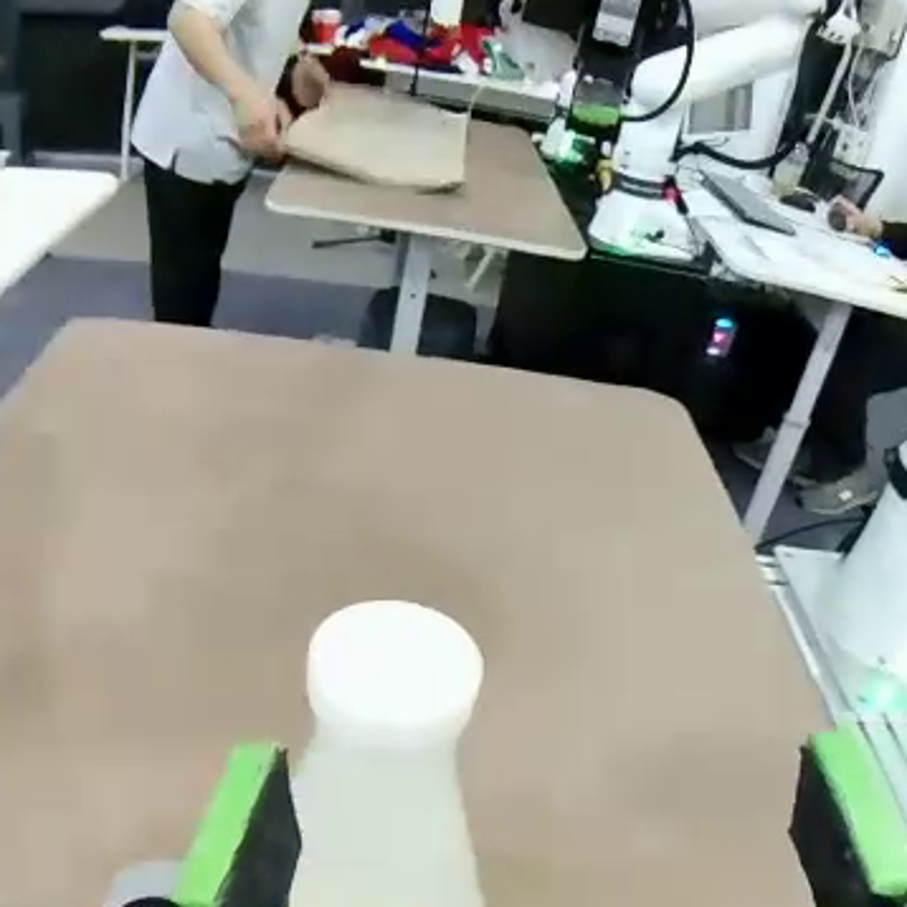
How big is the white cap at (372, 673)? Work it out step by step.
Actual size ≈ 5.1 cm
Edge pixels: (307, 673), (482, 673)
Size in pixels = 482 - 307 = 175 px
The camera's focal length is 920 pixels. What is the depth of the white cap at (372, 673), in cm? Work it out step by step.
Distance from the camera = focal length · actual size / size in pixels = 920 · 5.1 / 175 = 26.8 cm
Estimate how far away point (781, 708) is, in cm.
53.9
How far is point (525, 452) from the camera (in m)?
0.734
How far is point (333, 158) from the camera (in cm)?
174.4
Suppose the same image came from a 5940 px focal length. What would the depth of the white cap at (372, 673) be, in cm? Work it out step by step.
Distance from the camera = focal length · actual size / size in pixels = 5940 · 5.1 / 175 = 173.1 cm
